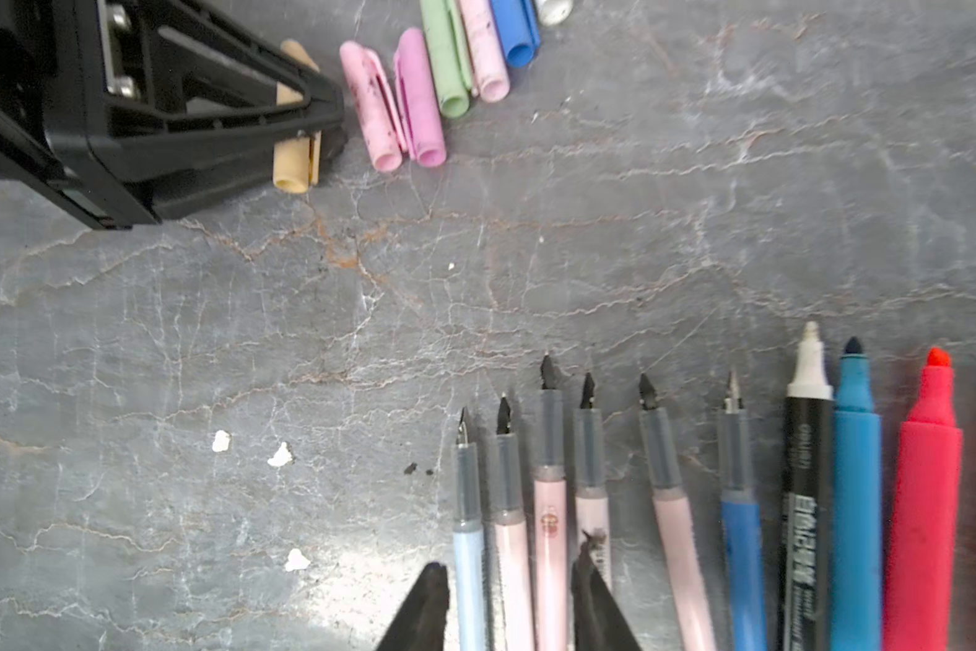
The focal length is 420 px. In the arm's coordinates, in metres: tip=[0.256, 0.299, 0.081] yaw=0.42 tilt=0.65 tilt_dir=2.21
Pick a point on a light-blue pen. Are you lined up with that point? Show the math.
Light-blue pen: at (470, 600)
Going straight down, the gripper lands at: (529, 527)
Gap right in the image ≈ -0.022 m
Gap up in the image ≈ -0.024 m
Image right, in the arm's axes = (cos(yaw), sin(yaw)) = (cos(0.42), sin(0.42)) = (0.913, 0.408)
Image up, in the arm's axes = (-sin(yaw), cos(yaw)) = (-0.408, 0.913)
Move = gap right × image right + gap up × image up = -0.022 × (0.913, 0.408) + (-0.024) × (-0.408, 0.913) = (-0.010, -0.031) m
Target = tip + move = (0.256, 0.299) + (-0.010, -0.031) = (0.246, 0.268) m
Distance to move = √((-0.010)² + (-0.031)²) = 0.033 m
Lined up (within 0.02 m)? 0.033 ≥ 0.02, so no
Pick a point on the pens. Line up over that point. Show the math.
Pens: at (855, 537)
Going straight down, the gripper lands at: (529, 527)
Gap right in the image ≈ 0.108 m
Gap up in the image ≈ 0.002 m
Image right, in the arm's axes = (cos(yaw), sin(yaw)) = (cos(0.42), sin(0.42)) = (0.913, 0.408)
Image up, in the arm's axes = (-sin(yaw), cos(yaw)) = (-0.408, 0.913)
Move = gap right × image right + gap up × image up = 0.108 × (0.913, 0.408) + 0.002 × (-0.408, 0.913) = (0.098, 0.046) m
Target = tip + move = (0.256, 0.299) + (0.098, 0.046) = (0.354, 0.345) m
Distance to move = √(0.098² + 0.046²) = 0.108 m
Lined up to begin with (within 0.02 m)? 0.108 ≥ 0.02, so no
